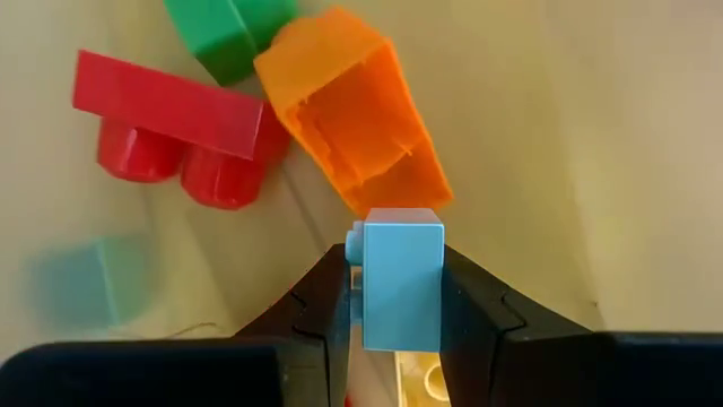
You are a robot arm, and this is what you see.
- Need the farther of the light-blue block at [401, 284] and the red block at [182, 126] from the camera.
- Looks like the red block.
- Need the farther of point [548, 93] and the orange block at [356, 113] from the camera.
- Looks like point [548, 93].
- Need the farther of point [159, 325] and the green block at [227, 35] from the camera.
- Looks like point [159, 325].
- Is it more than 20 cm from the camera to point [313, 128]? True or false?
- false
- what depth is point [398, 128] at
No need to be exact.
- I'd say 11 cm.
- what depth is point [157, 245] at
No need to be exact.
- Somewhere near 15 cm.
